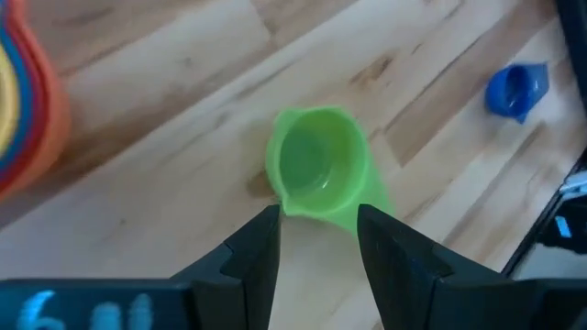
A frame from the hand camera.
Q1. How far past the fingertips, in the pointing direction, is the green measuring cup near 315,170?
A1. Approximately 98 millimetres.

